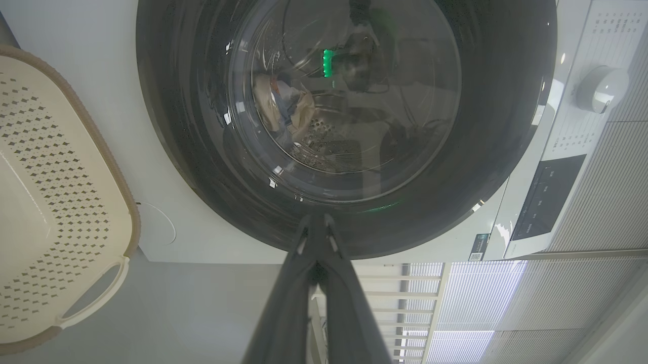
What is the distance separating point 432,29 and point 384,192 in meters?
0.203

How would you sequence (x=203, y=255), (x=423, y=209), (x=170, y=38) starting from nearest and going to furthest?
1. (x=170, y=38)
2. (x=423, y=209)
3. (x=203, y=255)

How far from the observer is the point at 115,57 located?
0.962 feet

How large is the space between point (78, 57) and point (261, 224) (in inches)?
12.71

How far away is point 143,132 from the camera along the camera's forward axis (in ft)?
1.123

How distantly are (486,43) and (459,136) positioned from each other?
0.102 metres

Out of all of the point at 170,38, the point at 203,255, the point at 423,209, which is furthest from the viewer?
the point at 203,255

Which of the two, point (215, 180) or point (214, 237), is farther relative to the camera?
point (214, 237)

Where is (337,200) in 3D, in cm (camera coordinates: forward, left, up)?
(36.0, -2.1, -3.4)

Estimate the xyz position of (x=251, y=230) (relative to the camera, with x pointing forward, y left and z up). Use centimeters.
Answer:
(36.4, 10.5, -7.8)

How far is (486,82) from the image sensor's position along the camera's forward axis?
0.260 meters

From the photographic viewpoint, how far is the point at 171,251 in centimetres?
47.0

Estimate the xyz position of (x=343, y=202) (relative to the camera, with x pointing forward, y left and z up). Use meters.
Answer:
(0.357, -0.029, -0.036)

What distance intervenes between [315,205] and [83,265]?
0.321 meters

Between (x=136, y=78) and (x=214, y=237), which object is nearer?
(x=136, y=78)

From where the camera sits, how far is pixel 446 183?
12.34 inches

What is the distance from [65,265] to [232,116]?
30.2cm

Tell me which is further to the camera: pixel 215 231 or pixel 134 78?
pixel 215 231

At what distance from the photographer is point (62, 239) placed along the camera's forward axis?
34.1 centimetres

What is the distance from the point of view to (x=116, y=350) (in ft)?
1.407

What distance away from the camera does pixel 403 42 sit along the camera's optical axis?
28.2 cm

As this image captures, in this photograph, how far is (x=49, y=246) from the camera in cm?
33.4

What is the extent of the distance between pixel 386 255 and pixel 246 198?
0.219m
